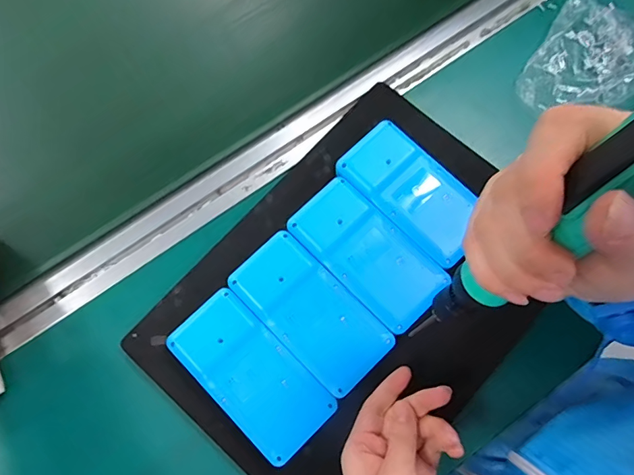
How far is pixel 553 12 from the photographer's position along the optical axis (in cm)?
49.6

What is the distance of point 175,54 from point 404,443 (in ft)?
2.696

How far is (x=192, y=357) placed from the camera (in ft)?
1.097

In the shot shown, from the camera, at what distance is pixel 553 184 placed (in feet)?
0.514

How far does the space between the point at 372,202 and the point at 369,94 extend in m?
0.124

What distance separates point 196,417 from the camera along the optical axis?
0.339 meters

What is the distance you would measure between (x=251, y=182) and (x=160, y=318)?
0.504ft

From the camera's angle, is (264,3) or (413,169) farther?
(264,3)

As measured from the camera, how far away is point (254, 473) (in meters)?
0.325

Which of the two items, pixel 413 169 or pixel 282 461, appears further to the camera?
pixel 413 169

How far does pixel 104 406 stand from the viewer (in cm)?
35.4

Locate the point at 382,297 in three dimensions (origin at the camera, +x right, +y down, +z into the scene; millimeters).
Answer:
(55, 53, 364)

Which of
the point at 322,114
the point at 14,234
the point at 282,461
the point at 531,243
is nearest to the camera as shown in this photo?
the point at 531,243

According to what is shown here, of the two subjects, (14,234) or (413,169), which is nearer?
(413,169)

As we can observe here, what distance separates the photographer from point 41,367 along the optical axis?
13.87 inches

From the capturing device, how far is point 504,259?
18.7 centimetres

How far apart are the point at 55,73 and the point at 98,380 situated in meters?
0.640

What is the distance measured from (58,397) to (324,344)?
23.7 cm

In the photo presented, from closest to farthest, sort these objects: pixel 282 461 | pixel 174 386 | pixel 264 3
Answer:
1. pixel 282 461
2. pixel 174 386
3. pixel 264 3

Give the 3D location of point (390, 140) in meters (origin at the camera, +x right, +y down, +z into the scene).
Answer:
(0.065, -0.086, 0.408)

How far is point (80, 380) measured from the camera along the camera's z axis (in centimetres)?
35.5

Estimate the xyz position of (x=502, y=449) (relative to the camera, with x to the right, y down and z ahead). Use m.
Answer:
(0.170, 0.196, 0.386)

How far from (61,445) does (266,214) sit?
0.889ft
